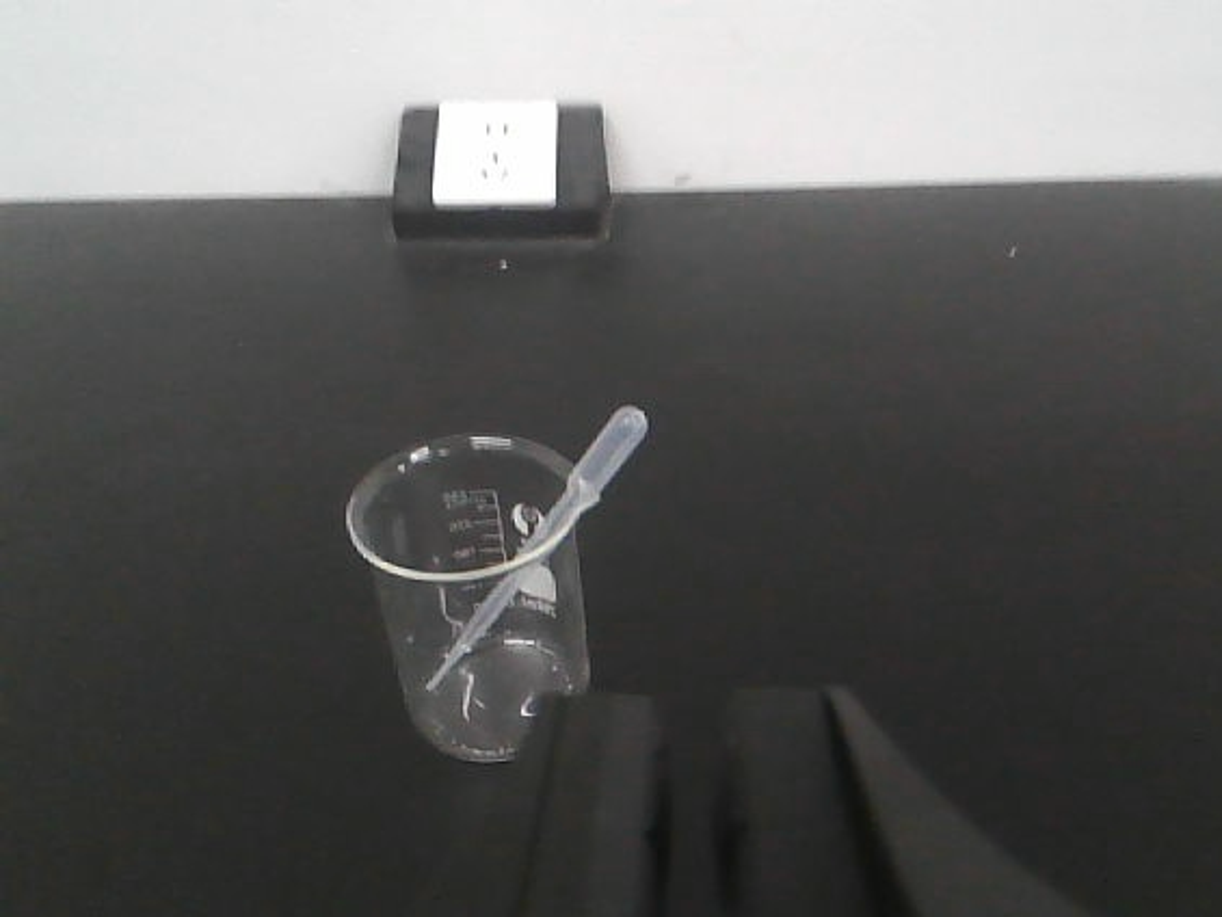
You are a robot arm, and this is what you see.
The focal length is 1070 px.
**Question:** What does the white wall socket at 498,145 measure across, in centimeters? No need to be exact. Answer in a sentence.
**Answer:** Measured across, the white wall socket at 498,145 comes to 8 centimeters.

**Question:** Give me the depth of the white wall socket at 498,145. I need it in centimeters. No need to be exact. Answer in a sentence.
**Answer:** The z-distance from the camera to the white wall socket at 498,145 is 75 centimeters.

